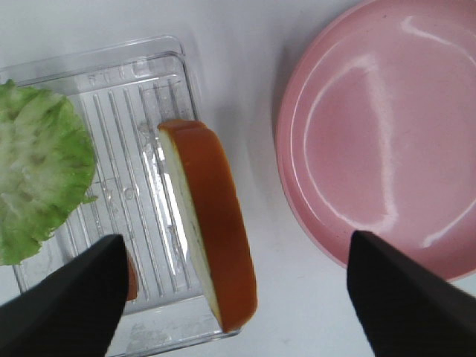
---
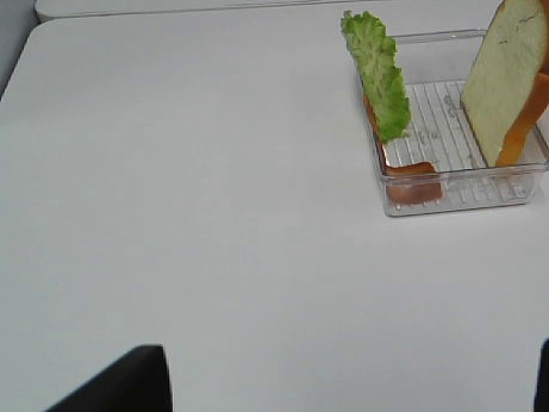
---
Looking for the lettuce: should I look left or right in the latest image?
right

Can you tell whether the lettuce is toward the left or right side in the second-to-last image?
left

